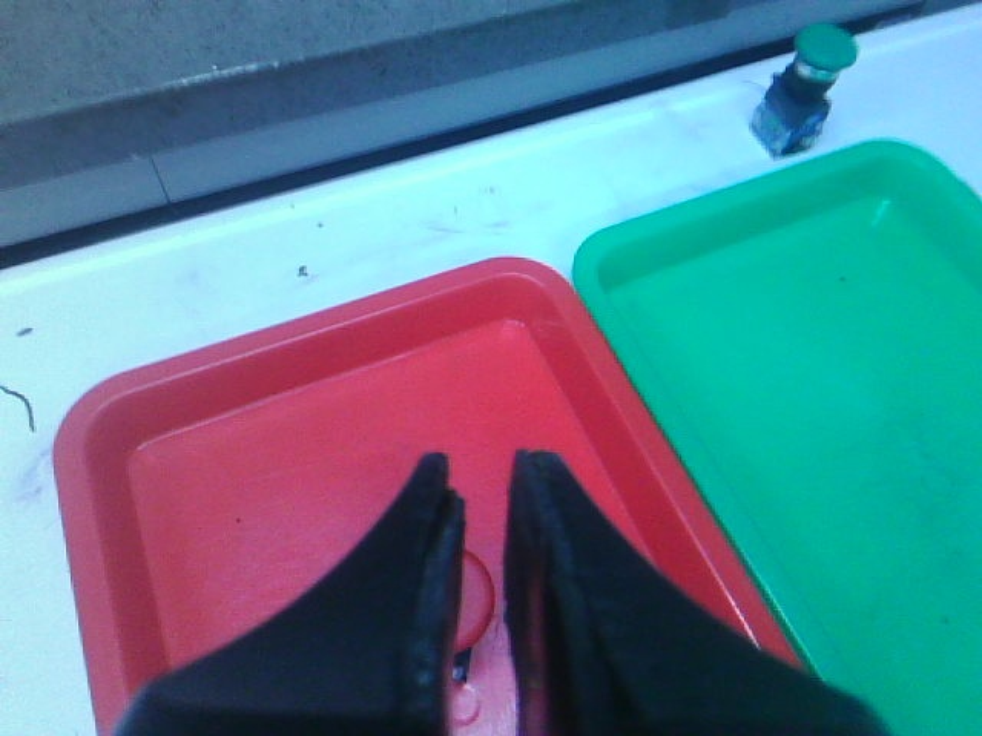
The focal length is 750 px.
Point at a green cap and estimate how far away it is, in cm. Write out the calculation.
Pixel: (826, 46)
Opposite edges: (795, 47), (856, 47)
Size in pixels = 856 - 795 = 61 px
Physical size ≈ 3.8 cm
Depth = focal length × physical size / size in pixels = 750 × 3.8 / 61 = 46.7 cm
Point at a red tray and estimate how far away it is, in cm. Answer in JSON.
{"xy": [223, 468], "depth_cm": 36.8}
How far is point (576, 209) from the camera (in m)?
0.48
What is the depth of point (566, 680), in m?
0.08
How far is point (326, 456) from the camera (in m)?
0.38
